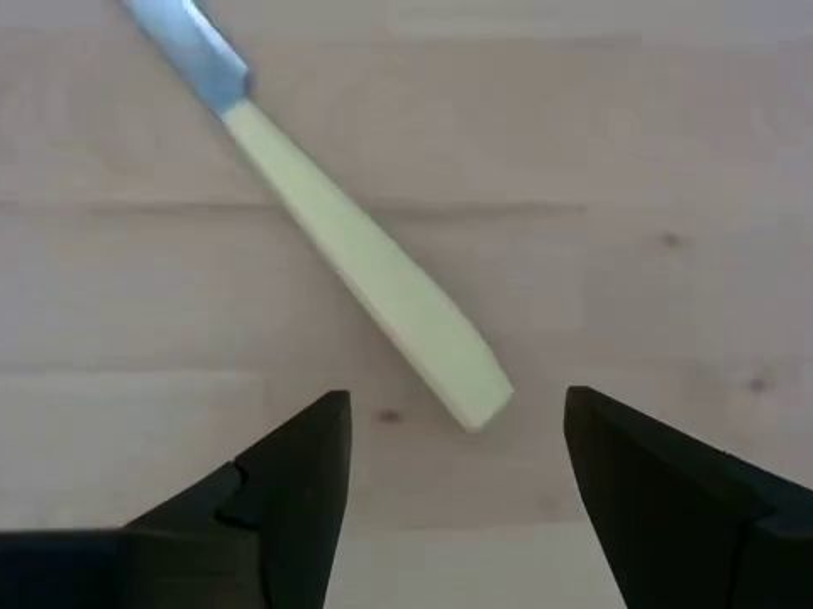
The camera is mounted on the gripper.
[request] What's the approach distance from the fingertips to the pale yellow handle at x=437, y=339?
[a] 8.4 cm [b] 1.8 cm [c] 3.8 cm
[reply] c
